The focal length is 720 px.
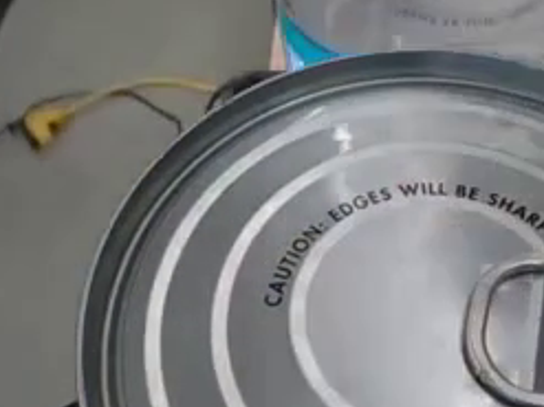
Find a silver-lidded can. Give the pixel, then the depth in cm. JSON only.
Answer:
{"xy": [448, 353], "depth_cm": 8.0}

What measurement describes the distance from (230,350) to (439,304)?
2.5 cm

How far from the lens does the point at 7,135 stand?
5.818 ft

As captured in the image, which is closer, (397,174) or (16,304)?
(397,174)

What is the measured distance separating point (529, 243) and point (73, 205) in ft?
5.189

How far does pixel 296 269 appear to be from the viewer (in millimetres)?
87

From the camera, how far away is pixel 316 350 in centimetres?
8.1

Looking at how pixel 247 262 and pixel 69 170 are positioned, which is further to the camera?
pixel 69 170

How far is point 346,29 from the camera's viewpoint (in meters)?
0.146

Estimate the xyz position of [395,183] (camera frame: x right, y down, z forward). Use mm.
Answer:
(16, -2, 92)

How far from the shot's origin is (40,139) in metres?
1.744

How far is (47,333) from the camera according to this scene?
4.627 ft

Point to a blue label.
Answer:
(305, 47)

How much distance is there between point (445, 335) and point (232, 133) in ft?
0.127

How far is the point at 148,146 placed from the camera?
5.505 ft

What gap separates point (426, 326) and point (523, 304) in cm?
1.2

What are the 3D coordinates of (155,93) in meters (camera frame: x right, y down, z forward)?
(-0.269, -0.256, 1.780)

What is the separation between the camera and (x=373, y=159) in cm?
9.4

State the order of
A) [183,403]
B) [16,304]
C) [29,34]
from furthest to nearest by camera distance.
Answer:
1. [29,34]
2. [16,304]
3. [183,403]
